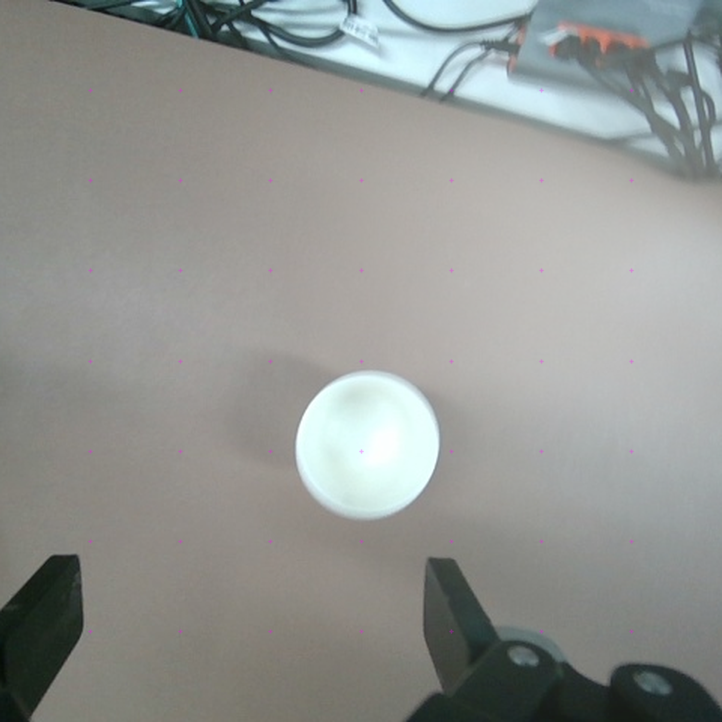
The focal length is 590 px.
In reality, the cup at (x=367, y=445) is 8.1 cm wide.
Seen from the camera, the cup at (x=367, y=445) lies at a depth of 35.4 cm.
